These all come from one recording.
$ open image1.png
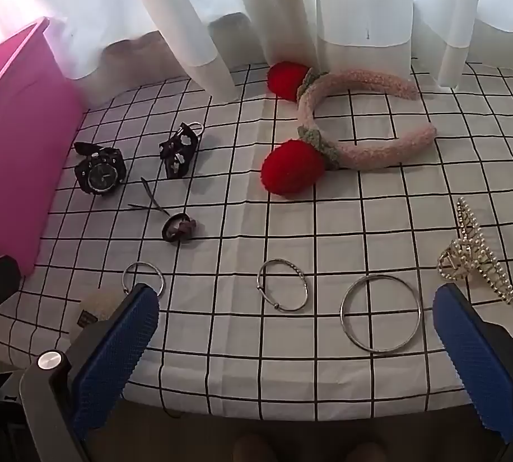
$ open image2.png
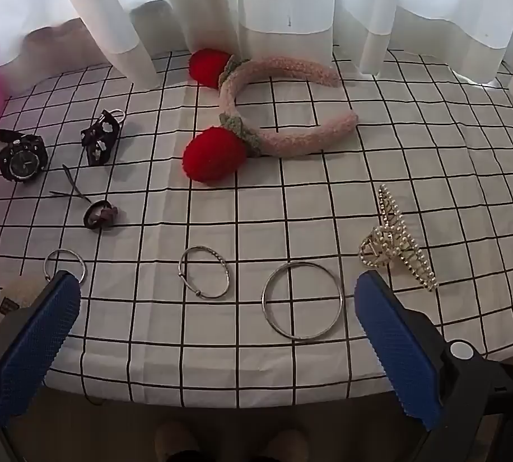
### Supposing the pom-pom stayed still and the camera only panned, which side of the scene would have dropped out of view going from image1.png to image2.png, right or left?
Left

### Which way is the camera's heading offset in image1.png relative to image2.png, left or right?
Left

